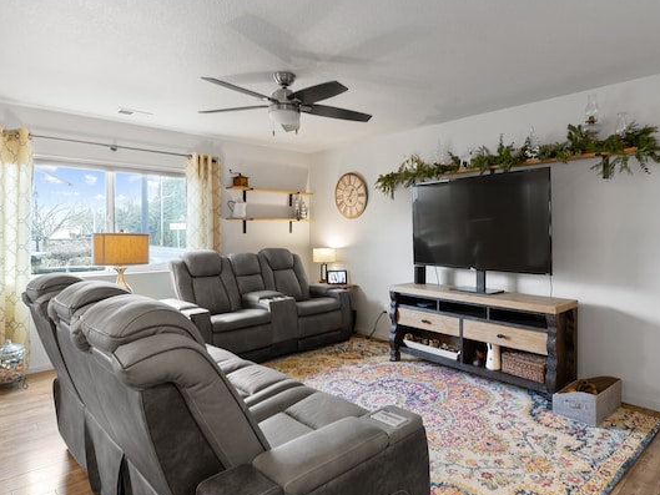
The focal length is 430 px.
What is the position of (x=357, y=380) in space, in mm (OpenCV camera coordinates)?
(239, 1150, 3692)

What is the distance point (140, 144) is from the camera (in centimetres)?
463

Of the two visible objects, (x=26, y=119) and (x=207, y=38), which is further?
(x=26, y=119)

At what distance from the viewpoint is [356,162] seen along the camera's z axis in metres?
5.35

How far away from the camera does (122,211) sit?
4.62 metres

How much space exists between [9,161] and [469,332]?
428 centimetres

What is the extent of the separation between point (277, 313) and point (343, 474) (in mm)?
3077

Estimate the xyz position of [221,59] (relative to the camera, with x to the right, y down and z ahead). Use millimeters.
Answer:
(-708, -1233, 2792)

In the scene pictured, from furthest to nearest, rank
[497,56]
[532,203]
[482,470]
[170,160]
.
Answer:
1. [170,160]
2. [532,203]
3. [497,56]
4. [482,470]

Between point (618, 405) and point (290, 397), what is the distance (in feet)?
8.44

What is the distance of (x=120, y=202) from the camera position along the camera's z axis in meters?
4.60

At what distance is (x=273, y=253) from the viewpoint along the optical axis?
509 cm

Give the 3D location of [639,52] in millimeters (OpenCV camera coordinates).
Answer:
(1962, -1234, 2662)

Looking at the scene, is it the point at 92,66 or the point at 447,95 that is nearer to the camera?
the point at 92,66

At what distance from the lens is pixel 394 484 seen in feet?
4.59

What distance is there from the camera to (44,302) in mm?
1950

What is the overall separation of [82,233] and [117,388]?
3750 millimetres

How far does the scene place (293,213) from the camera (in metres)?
5.93

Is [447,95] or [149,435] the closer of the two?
[149,435]

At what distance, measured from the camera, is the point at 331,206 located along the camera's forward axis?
5718 mm

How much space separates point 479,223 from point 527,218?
41 cm

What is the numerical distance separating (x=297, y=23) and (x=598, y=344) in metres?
3.21

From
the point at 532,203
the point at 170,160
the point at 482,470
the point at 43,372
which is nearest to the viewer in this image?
the point at 482,470
